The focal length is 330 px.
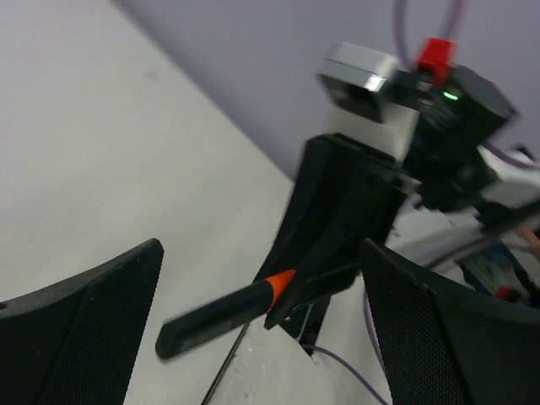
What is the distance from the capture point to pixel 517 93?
1.939 feet

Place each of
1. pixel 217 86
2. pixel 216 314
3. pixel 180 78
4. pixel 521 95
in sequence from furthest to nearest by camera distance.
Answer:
pixel 217 86 → pixel 180 78 → pixel 521 95 → pixel 216 314

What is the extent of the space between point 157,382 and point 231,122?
0.554 m

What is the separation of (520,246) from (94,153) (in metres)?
0.854

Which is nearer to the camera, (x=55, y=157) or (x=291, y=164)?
(x=55, y=157)

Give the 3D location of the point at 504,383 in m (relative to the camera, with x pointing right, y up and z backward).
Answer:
(0.044, -0.034, -0.062)

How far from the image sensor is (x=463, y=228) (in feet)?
1.624

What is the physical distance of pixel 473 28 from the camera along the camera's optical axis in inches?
22.35

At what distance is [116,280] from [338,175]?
15.3 centimetres

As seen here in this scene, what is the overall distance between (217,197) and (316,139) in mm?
414

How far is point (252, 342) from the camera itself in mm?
485

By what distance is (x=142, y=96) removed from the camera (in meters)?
0.620

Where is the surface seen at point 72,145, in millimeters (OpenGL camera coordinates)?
(-295, 86, -474)

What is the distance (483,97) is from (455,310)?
20.2cm

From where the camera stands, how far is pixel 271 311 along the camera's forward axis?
0.209 m

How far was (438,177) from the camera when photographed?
0.301m

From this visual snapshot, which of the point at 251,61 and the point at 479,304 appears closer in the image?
the point at 479,304

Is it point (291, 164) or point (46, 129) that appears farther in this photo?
point (291, 164)

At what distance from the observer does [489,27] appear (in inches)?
21.96

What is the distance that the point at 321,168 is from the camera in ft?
0.698

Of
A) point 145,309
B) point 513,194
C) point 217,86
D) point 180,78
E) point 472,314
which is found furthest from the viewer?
point 217,86

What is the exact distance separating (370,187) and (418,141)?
0.089 meters

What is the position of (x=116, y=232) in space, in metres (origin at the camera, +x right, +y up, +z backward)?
(-0.217, -0.038, -0.448)
